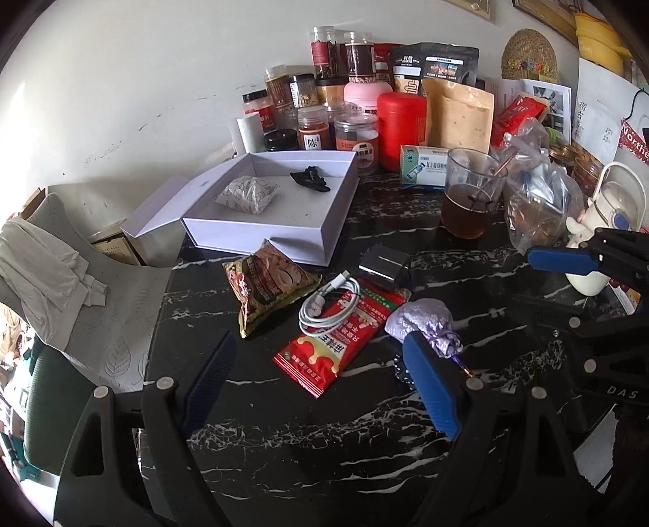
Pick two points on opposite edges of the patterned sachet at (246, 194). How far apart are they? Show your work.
Physical span ≈ 6.6 cm
Edges: (240, 212), (254, 176)
Apparent span = √((254 - 240)² + (212 - 176)²) = 39 px
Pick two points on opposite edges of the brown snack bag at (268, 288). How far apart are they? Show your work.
Physical span ≈ 6.9 cm
Edges: (246, 257), (282, 308)
Apparent span = √((282 - 246)² + (308 - 257)²) = 62 px
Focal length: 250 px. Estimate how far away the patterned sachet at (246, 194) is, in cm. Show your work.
Depth = focal length × physical span / apparent span = 250 × 6.6 / 39 = 42.3 cm
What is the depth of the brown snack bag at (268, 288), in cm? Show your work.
Depth = focal length × physical span / apparent span = 250 × 6.9 / 62 = 27.8 cm
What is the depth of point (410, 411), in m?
0.188
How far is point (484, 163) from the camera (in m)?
0.285
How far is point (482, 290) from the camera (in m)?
0.263
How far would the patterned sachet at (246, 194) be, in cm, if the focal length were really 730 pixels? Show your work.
Depth = focal length × physical span / apparent span = 730 × 6.6 / 39 = 123.5 cm
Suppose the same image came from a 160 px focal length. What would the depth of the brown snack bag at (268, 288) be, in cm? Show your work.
Depth = focal length × physical span / apparent span = 160 × 6.9 / 62 = 17.8 cm
